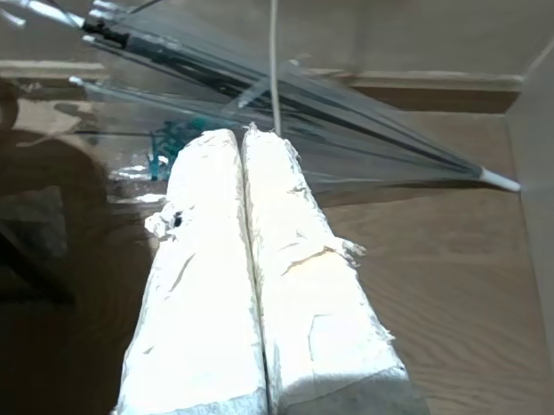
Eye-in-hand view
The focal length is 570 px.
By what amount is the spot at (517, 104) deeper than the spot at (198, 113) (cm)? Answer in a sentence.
The distance from the camera to the spot at (517, 104) exceeds that to the spot at (198, 113) by 19.7 centimetres.
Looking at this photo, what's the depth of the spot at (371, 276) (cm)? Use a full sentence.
The distance from the camera to the spot at (371, 276) comes out to 81.0 centimetres.
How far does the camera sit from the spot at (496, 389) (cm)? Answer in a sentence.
Along the camera's viewing axis, the spot at (496, 389) is 77.3 centimetres out.
